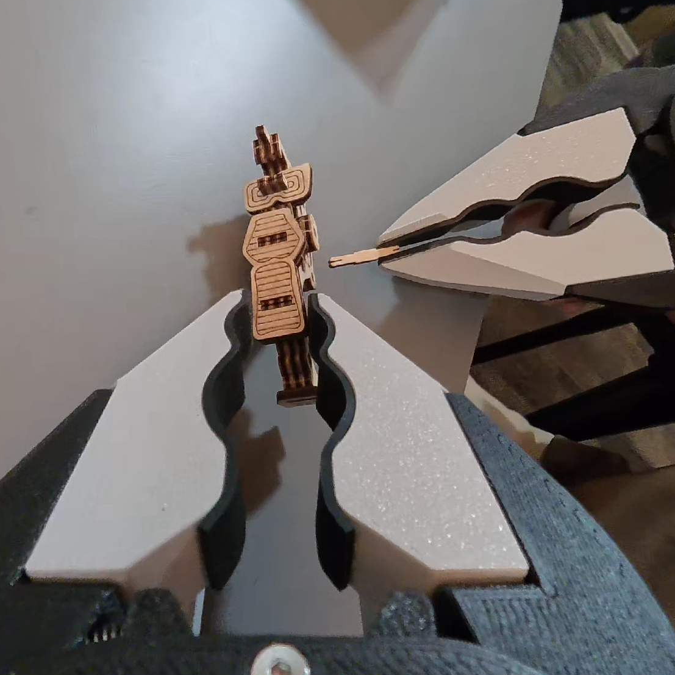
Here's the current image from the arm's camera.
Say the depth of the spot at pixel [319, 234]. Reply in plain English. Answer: Depth: 20 cm.
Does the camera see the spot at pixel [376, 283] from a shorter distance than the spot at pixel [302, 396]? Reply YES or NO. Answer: NO
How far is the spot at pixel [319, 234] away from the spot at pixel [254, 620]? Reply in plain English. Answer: Just about 14 cm.
